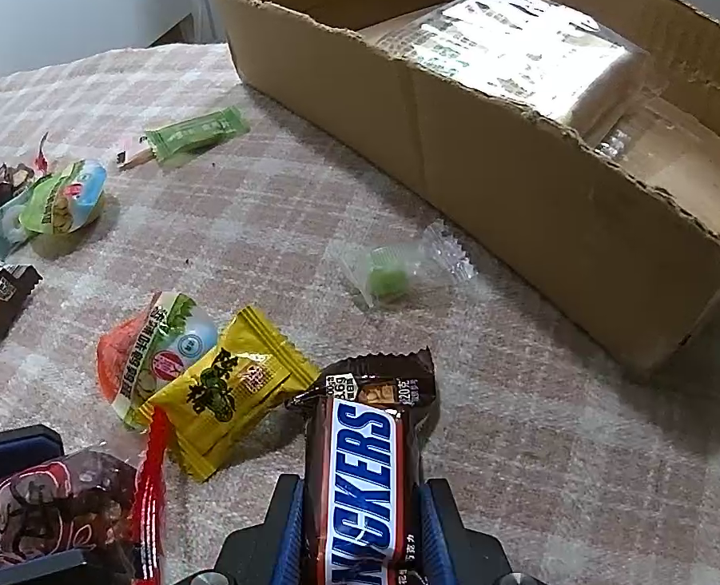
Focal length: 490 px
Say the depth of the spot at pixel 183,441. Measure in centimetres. 12.3 centimetres
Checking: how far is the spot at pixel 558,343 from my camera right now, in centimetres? 14.4 centimetres
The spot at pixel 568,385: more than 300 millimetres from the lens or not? No
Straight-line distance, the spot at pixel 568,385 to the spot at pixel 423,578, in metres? 0.073 metres
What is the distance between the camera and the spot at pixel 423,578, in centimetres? 9.4 centimetres
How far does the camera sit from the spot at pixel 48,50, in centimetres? 46.8 centimetres
